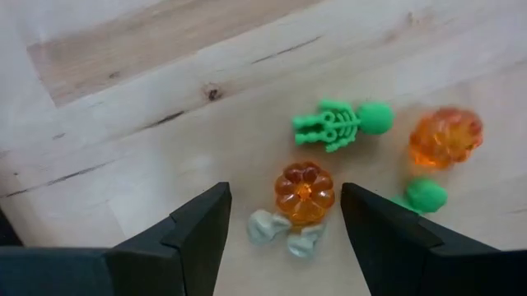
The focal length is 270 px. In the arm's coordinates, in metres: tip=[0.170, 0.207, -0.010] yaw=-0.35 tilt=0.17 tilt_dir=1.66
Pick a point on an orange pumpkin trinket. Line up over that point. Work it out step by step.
Orange pumpkin trinket: at (304, 192)
Going straight down, the gripper lands at: (289, 196)
Error right in the picture ≈ 0.006 m
Error up in the picture ≈ 0.002 m
Picture right, in the arm's axes = (cos(yaw), sin(yaw)) = (cos(-0.35), sin(-0.35)) = (0.939, -0.343)
Picture up, in the arm's axes = (-sin(yaw), cos(yaw)) = (0.343, 0.939)
Move = error right × picture right + error up × picture up = 0.006 × (0.939, -0.343) + 0.002 × (0.343, 0.939) = (0.006, 0.000) m
Target = tip + move = (0.170, 0.207) + (0.006, 0.000) = (0.176, 0.207) m
Distance to move = √(0.006² + 0.000²) = 0.006 m
Lined up before the move (within 0.02 m)? 0.006 < 0.02, so yes
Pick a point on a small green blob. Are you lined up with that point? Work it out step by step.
Small green blob: at (426, 195)
Going straight down, the gripper lands at: (289, 196)
Error right in the picture ≈ 0.052 m
Error up in the picture ≈ 0.002 m
Picture right, in the arm's axes = (cos(yaw), sin(yaw)) = (cos(-0.35), sin(-0.35)) = (0.939, -0.343)
Picture up, in the arm's axes = (-sin(yaw), cos(yaw)) = (0.343, 0.939)
Move = error right × picture right + error up × picture up = 0.052 × (0.939, -0.343) + 0.002 × (0.343, 0.939) = (0.050, -0.016) m
Target = tip + move = (0.170, 0.207) + (0.050, -0.016) = (0.220, 0.191) m
Distance to move = √(0.050² + (-0.016)²) = 0.052 m
Lined up (within 0.02 m)? 0.052 ≥ 0.02, so no
